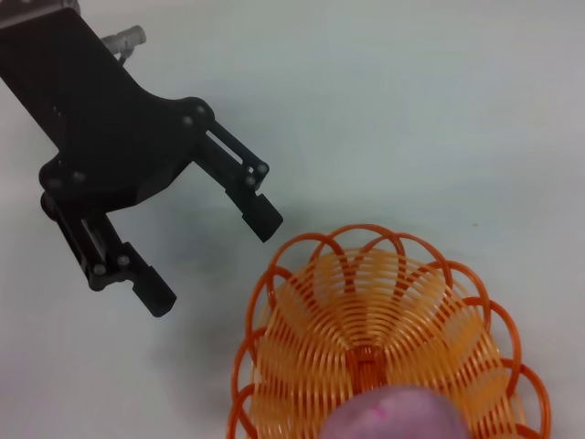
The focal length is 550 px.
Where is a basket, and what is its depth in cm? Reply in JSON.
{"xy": [368, 317], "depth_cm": 28.2}
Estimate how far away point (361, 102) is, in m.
0.41
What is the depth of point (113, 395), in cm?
27.5
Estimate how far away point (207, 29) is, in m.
0.48
